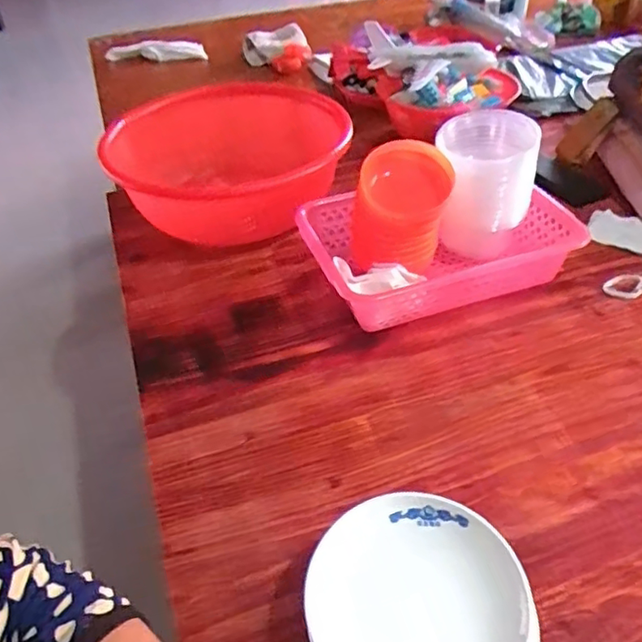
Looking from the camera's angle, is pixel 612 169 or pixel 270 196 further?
pixel 612 169

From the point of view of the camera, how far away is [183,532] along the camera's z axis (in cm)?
51.1

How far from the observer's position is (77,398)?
1.69 metres

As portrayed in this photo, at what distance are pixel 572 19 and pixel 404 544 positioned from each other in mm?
1458

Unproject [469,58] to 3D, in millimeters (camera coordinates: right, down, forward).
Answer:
(265, -467, 1046)

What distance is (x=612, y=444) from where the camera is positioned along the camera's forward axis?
21.39 inches

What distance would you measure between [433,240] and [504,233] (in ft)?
0.34

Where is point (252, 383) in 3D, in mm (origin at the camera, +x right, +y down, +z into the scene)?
(-75, 68, 644)

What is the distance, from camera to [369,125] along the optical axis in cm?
109.3

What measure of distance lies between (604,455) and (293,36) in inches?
51.14

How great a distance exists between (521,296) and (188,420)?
1.365ft

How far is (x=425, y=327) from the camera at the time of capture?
2.228 feet

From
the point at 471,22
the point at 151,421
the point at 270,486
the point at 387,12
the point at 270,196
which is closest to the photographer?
the point at 270,486

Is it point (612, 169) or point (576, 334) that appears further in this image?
point (612, 169)

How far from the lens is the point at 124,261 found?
32.48 inches

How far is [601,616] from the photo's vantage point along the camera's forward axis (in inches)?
17.14

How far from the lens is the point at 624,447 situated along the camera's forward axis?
0.54m

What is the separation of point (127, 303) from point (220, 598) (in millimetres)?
420

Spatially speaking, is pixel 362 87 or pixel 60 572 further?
pixel 362 87

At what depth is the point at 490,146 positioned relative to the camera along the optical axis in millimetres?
728

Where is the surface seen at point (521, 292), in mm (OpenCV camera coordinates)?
(244, -35, 714)

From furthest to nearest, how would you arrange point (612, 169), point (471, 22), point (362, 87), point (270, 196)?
point (471, 22) > point (362, 87) > point (612, 169) > point (270, 196)

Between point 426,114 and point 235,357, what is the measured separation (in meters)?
0.56
